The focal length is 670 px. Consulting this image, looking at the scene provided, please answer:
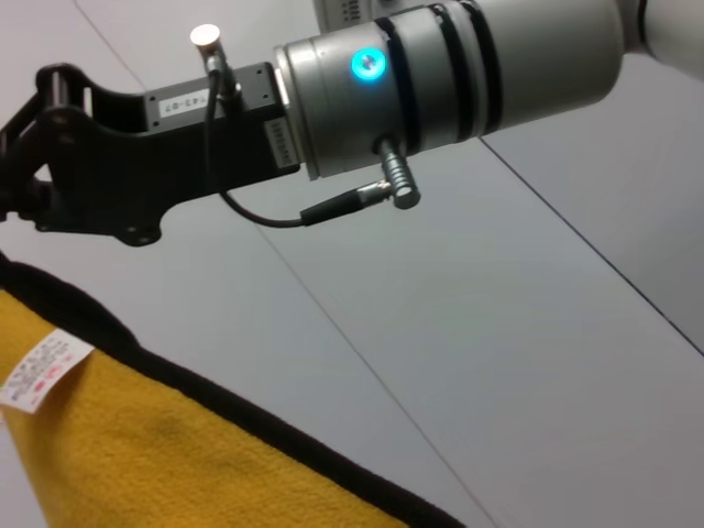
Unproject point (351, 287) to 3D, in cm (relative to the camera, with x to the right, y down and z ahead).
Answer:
(0.6, 1.9, 61.8)

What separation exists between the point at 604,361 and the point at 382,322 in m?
0.225

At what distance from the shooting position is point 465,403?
0.572 metres

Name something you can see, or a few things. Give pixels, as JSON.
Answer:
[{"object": "white tag", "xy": [43, 369]}]

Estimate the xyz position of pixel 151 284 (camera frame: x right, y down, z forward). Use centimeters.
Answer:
(-15.9, 1.4, 55.1)

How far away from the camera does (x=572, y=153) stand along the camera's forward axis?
77.3cm

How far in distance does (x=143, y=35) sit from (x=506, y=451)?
584mm

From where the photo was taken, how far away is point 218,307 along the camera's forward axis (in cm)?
55.8

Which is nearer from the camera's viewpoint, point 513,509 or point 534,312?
point 513,509

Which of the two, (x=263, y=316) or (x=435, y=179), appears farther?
(x=435, y=179)

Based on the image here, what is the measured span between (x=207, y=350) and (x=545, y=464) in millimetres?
291

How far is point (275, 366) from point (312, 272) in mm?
112

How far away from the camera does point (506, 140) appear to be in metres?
0.764

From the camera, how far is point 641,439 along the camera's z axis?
1.968ft

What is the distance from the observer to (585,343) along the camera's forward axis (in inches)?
25.90

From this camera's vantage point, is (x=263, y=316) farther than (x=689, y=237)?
No

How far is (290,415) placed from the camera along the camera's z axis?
51.4cm

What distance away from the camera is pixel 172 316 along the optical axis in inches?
21.17
